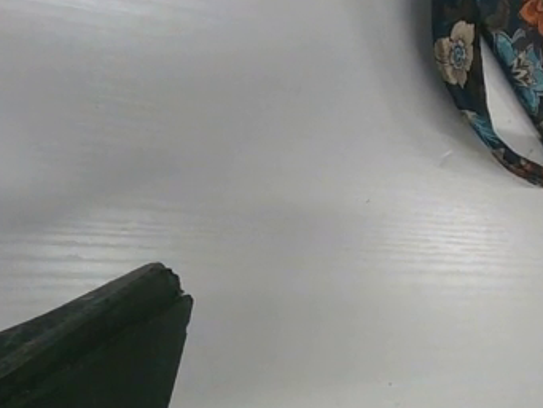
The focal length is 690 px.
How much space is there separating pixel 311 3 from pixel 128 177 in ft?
0.274

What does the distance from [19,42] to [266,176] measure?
85 millimetres

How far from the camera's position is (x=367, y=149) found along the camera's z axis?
0.848 feet

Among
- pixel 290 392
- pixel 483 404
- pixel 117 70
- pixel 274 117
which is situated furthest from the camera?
pixel 483 404

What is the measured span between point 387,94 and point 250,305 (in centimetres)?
9.2

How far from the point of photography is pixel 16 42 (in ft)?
0.698

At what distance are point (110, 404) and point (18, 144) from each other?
0.399 feet

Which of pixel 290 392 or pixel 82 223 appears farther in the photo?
pixel 290 392

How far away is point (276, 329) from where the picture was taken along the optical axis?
0.263 meters

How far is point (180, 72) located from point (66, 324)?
0.431ft

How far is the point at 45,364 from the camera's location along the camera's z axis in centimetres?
10.2

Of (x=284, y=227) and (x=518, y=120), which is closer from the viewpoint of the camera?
(x=284, y=227)

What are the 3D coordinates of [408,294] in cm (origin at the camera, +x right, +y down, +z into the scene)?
(5.7, 3.7, 28.1)

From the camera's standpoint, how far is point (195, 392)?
25.9cm

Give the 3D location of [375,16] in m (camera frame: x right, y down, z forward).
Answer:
(0.037, -0.067, 0.246)

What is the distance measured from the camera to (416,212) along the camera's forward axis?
272mm

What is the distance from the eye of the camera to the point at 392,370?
0.942 feet

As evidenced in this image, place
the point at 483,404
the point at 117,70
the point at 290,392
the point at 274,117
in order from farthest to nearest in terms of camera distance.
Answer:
the point at 483,404 → the point at 290,392 → the point at 274,117 → the point at 117,70

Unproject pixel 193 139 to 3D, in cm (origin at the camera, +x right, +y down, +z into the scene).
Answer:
(-2.4, -2.1, 23.6)

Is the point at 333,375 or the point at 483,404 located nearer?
the point at 333,375

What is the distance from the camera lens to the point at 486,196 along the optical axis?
0.927ft

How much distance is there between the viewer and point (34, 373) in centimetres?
9.8

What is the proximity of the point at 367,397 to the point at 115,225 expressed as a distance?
0.414 ft
